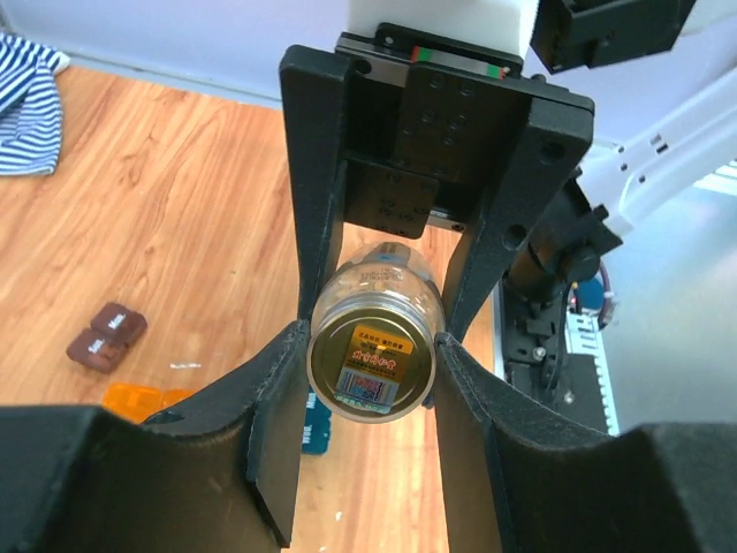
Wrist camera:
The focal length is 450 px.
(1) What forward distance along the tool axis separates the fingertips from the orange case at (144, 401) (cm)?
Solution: Along where the gripper points, the separation between its tips and the orange case at (144, 401) is 7.0 cm.
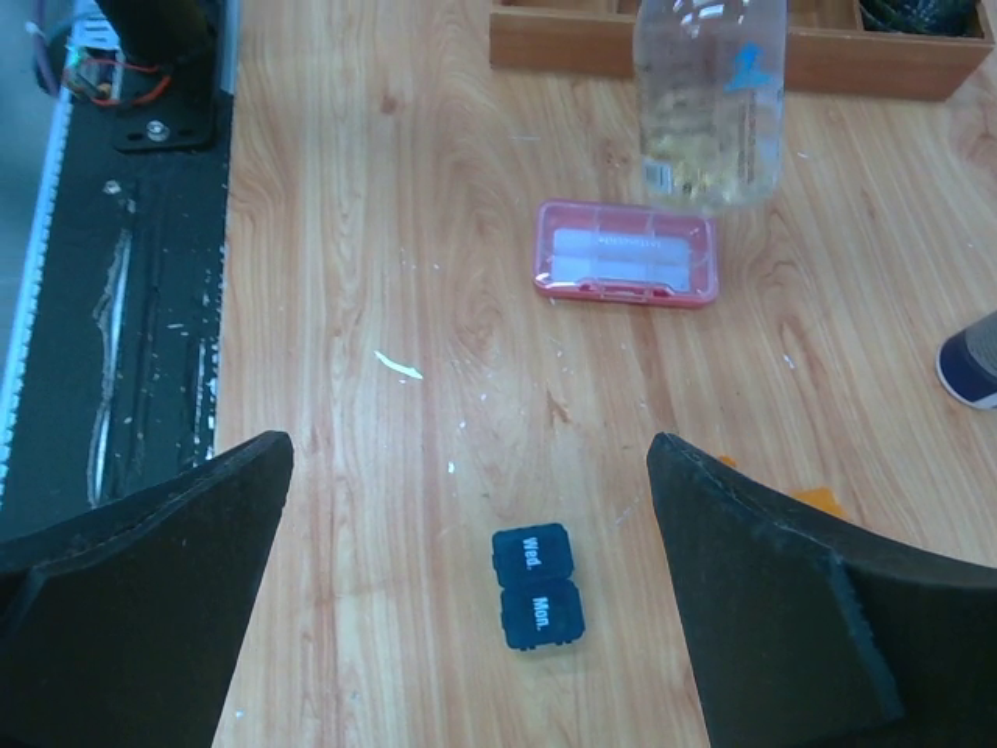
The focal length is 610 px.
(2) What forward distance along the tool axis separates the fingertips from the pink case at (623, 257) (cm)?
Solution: Along where the gripper points, the separation between its tips and the pink case at (623, 257) is 22.2 cm.
